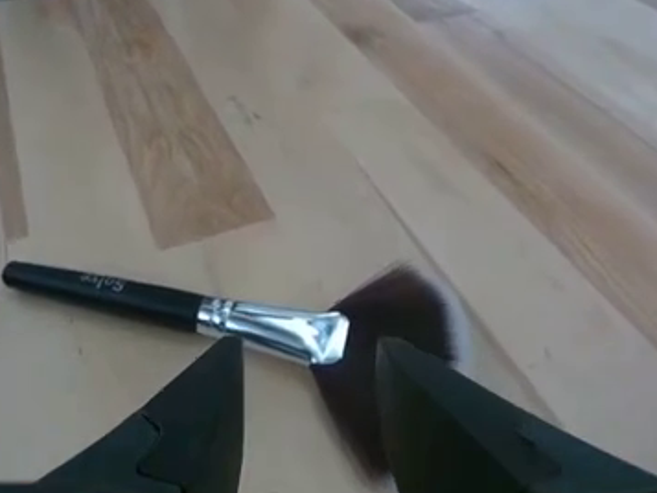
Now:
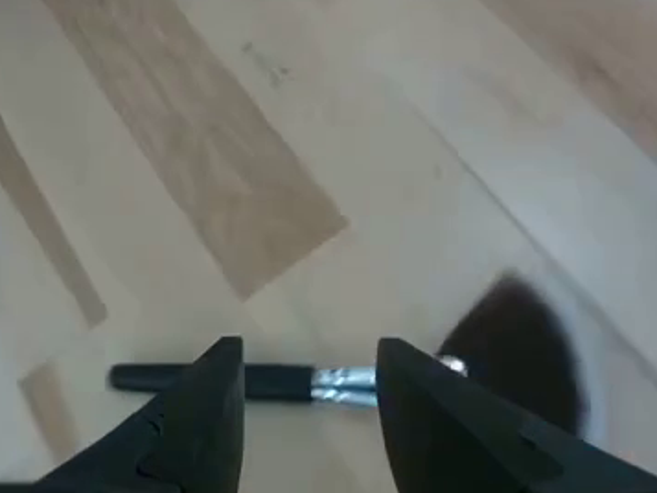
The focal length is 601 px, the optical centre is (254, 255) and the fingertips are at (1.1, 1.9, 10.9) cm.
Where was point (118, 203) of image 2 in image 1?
[79, 164]
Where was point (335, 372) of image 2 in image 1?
[224, 303]
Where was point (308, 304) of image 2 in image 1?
[219, 261]
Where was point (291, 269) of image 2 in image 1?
[213, 237]
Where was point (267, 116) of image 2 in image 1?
[233, 139]
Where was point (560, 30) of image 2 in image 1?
[476, 140]
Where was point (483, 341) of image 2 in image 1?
[371, 307]
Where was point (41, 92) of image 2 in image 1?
[51, 88]
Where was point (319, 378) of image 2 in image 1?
[206, 304]
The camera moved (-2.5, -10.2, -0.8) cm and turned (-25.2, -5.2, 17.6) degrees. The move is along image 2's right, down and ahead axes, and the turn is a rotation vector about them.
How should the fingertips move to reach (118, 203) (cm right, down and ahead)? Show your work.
Same point in image 1: (79, 164)
Lens distortion: small
With the camera's turn undone = (79, 164) rotated by (25.2, 5.2, -17.6) degrees = (48, -73)
Parallax in y = -73 - 203 = -276 px
Pixels from centre = -73 - 255 = -328 px
Depth = (focal length * move down - pixels from centre * move ahead) / parallax = (601 * (-10.2) - (-328) * (-0.8)) / (-276) = (-6130.2 - 262.4) / (-276) = -6392.6 / (-276) = 23.2 cm
Right of the camera = (x - centre x) * depth / focal length = (118 - 254) * 23.2 / 601 = -5.2 cm
Down from the camera = (y - centre y) * depth / focal length = (203 - 255) * 23.2 / 601 = -2.0 cm
Offset = (right, down, depth) - fingertips = (-5.2, -2.0, 23.2) - (1.1, 1.9, 10.9) = (-6.3, -3.9, 12.3) cm
Between the fingers? no
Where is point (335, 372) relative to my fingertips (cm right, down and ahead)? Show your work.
Same point in image 1: (224, 303)
Lens distortion: small
With the camera's turn undone = (224, 303) rotated by (25.2, 5.2, -17.6) degrees = (253, 32)
Parallax in y = 32 - 372 = -340 px
Pixels from centre = 32 - 255 = -223 px
Depth = (focal length * move down - pixels from centre * move ahead) / parallax = (601 * (-10.2) - (-223) * (-0.8)) / (-340) = (-6130.2 - 178.4) / (-340) = -6308.6 / (-340) = 18.6 cm
Right of the camera = (x - centre x) * depth / focal length = (335 - 254) * 18.6 / 601 = 2.5 cm
Down from the camera = (y - centre y) * depth / focal length = (372 - 255) * 18.6 / 601 = 3.6 cm
Offset = (right, down, depth) - fingertips = (2.5, 3.6, 18.6) - (1.1, 1.9, 10.9) = (1.4, 1.7, 7.7) cm
Between the fingers? no
